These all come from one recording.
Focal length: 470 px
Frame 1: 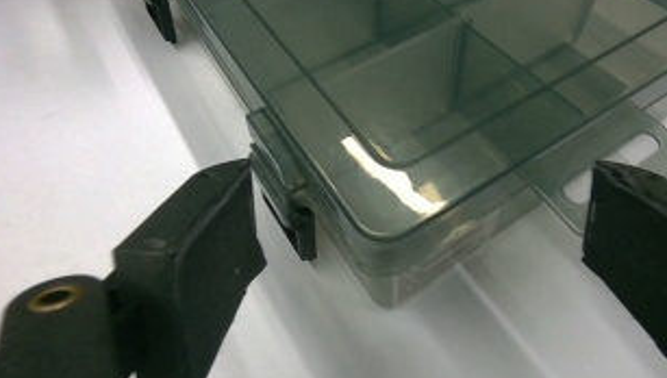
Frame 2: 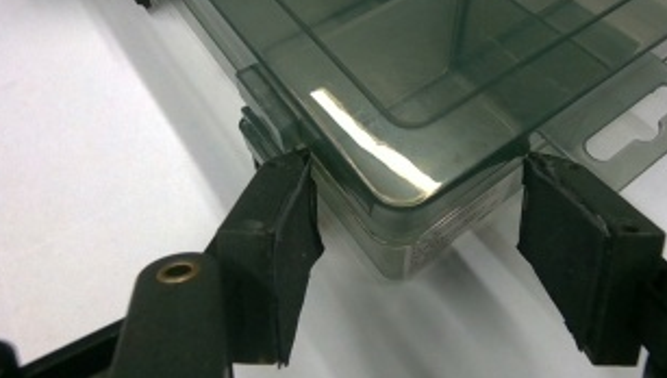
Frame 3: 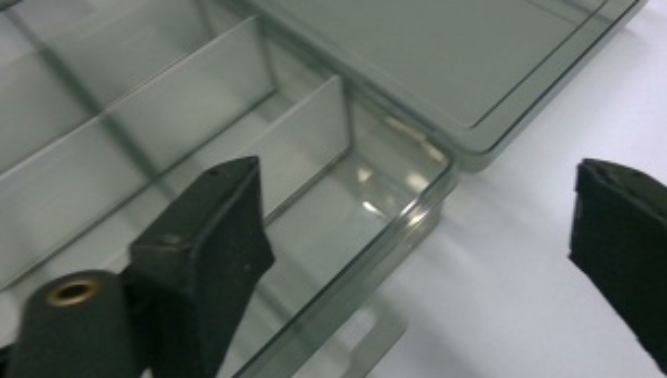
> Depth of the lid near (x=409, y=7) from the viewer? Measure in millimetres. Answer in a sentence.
The lid near (x=409, y=7) sits about 232 millimetres away.
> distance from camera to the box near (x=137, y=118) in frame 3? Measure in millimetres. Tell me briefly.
Maybe 170 millimetres.
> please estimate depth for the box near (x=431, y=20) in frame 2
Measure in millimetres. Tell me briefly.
Around 122 millimetres.
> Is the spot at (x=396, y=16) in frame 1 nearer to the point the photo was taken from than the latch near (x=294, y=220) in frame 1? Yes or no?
no
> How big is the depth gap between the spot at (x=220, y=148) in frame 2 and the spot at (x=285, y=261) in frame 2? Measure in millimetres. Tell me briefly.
Just about 79 millimetres.
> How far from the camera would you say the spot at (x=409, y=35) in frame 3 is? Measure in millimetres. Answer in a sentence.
The depth is 221 millimetres.
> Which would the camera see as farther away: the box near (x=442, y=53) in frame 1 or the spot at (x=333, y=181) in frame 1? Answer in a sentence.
That would be the box near (x=442, y=53) in frame 1.
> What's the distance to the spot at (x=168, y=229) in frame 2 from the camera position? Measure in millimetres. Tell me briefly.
Close to 139 millimetres.
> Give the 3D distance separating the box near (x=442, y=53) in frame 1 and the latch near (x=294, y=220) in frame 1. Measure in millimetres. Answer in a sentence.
It comes to 67 millimetres.
